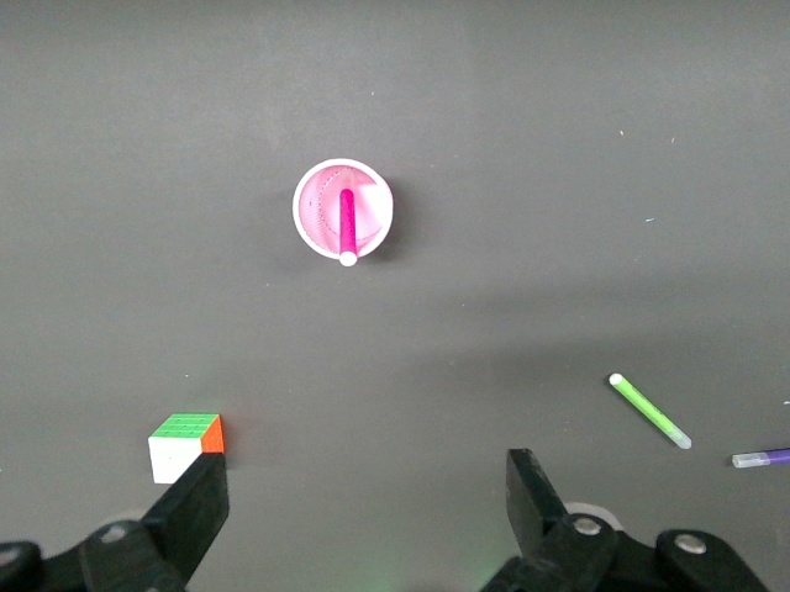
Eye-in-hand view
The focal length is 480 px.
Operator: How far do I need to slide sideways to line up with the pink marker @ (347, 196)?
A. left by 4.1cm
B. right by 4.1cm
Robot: A
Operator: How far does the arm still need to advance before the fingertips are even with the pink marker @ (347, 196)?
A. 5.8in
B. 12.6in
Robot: B
